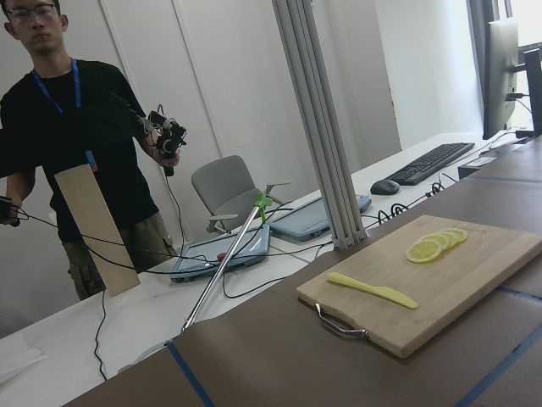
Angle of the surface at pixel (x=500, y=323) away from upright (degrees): 90
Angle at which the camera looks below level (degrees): 16
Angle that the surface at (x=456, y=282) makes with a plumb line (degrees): 89
